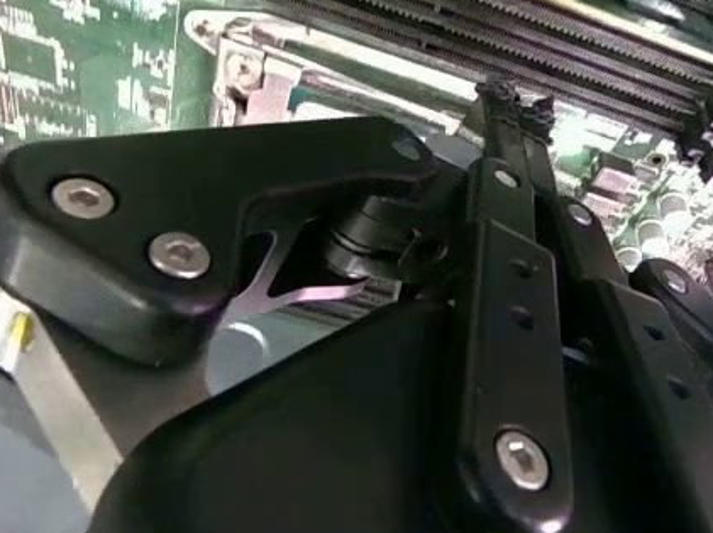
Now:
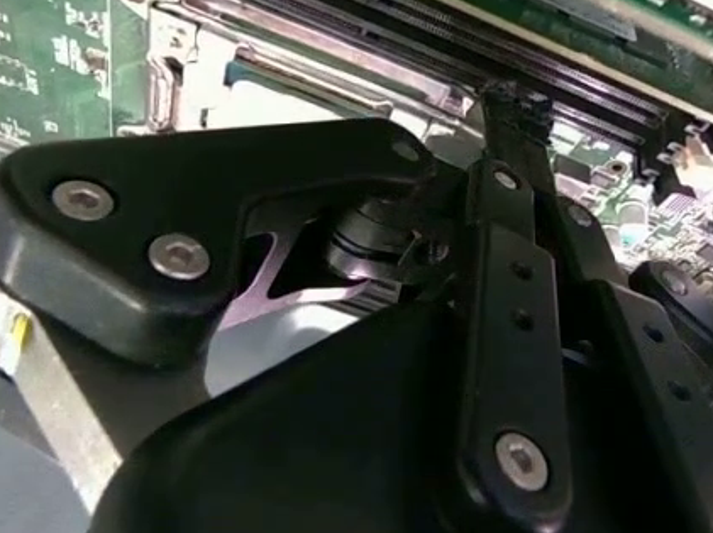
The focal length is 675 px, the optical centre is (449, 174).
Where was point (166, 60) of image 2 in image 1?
[230, 91]
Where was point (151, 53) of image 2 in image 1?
[217, 85]
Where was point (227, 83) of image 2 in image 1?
[290, 108]
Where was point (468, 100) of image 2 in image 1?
hidden
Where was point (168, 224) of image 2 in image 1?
on the gripper
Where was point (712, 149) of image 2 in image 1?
out of view
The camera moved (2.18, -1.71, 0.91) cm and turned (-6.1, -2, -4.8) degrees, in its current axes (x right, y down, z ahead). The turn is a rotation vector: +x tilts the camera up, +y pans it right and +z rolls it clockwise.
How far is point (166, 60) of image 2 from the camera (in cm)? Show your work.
Same point in image 1: (230, 91)
Lens distortion: small
Without the rotation = (230, 91) rotated by (6.1, 2, 4.8) degrees = (262, 1)
Parallax in x = 262 - 166 = 96 px
Pixels from centre = 262 - 449 = -187 px
Depth = (focal length * move right - pixels from centre * move ahead) / parallax = (675 * 2.18 - (-187) * 0.91) / 96 = (1471.5 - (-170.17)) / 96 = 1641.67 / 96 = 17.1 cm
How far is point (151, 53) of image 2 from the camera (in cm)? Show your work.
Same point in image 1: (217, 85)
Lens distortion: small
Without the rotation = (217, 85) rotated by (6.1, 2, 4.8) degrees = (250, -6)
Parallax in x = 250 - 151 = 99 px
Pixels from centre = 250 - 449 = -199 px
Depth = (focal length * move right - pixels from centre * move ahead) / parallax = (675 * 2.18 - (-199) * 0.91) / 99 = (1471.5 - (-181.09)) / 99 = 1652.59 / 99 = 16.7 cm
